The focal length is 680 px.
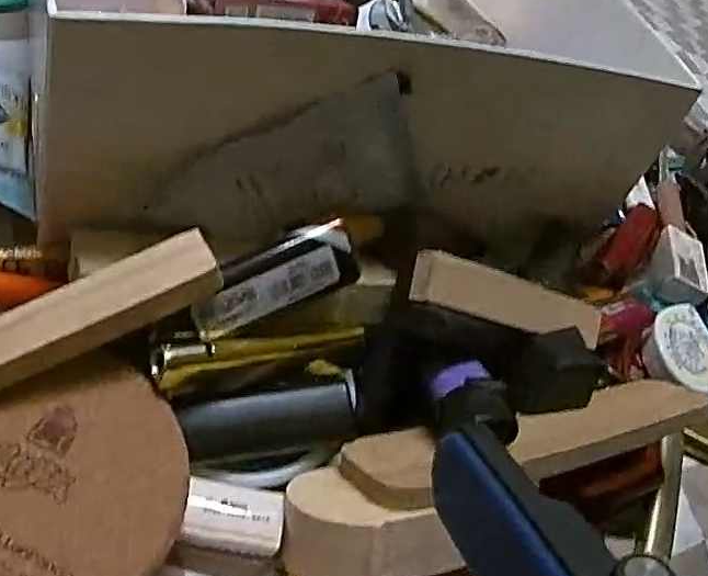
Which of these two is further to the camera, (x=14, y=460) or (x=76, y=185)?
(x=76, y=185)

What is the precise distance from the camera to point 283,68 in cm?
20.0

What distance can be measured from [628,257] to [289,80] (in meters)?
0.232

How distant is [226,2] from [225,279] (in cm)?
16.2

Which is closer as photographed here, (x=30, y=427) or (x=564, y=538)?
(x=564, y=538)

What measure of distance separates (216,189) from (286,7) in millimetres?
140

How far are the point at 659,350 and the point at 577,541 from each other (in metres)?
0.261

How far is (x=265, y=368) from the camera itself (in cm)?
22.0

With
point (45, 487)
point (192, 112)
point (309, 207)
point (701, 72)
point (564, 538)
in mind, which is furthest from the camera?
point (701, 72)

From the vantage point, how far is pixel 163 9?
280 millimetres

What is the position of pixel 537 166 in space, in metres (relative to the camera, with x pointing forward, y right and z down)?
(0.298, 0.086, -0.053)

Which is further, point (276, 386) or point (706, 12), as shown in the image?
point (706, 12)

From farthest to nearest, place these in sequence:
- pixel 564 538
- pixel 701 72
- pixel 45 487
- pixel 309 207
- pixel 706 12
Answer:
pixel 706 12 > pixel 701 72 > pixel 309 207 > pixel 45 487 > pixel 564 538

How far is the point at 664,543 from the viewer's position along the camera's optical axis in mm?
262

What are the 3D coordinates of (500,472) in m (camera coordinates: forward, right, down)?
(0.103, 0.024, 0.029)

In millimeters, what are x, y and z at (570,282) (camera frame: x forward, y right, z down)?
(323, 109, -1)

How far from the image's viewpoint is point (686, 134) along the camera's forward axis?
0.461 meters

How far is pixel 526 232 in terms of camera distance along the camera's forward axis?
0.336 meters

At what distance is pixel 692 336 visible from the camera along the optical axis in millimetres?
331

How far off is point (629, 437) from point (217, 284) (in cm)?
16.0

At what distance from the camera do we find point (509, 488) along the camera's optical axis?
0.099 metres

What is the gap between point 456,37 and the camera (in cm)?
41.3

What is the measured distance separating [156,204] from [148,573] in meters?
0.126
